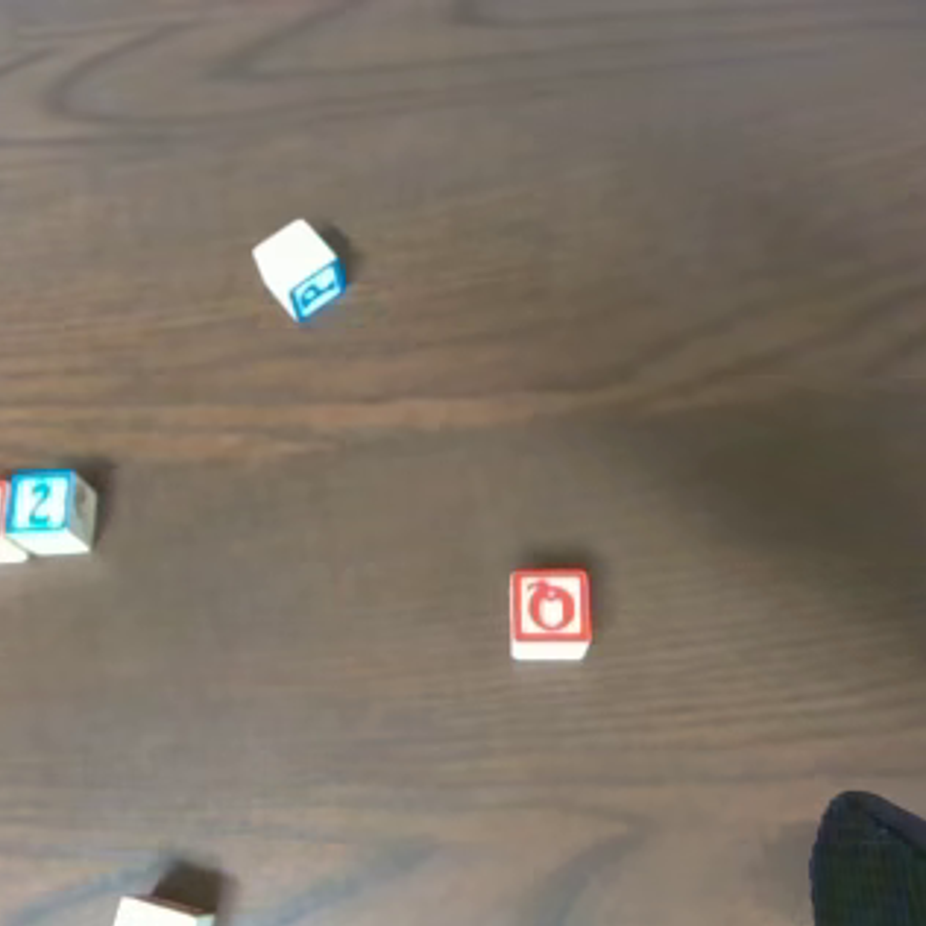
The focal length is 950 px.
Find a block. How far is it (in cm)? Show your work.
Position in the image: (303, 273)
Edges: (276, 235), (324, 302)
Span in pixels = √((324 - 276)² + (302 - 235)²) = 82 px
True span ≈ 3.9 cm
Distance = focal length · true span / span in pixels = 950 · 3.9 / 82 = 45.2 cm
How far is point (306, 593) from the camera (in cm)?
42.6
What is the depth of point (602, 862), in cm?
36.9
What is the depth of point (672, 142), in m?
0.475
